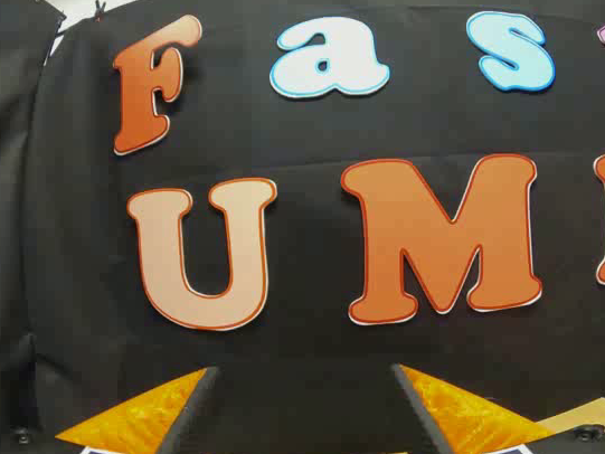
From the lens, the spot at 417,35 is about 65 cm away.
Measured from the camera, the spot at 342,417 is 66 cm away.
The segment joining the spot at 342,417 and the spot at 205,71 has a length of 90 cm.
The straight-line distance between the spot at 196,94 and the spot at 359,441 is 93 cm.
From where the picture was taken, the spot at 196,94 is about 70 cm away.
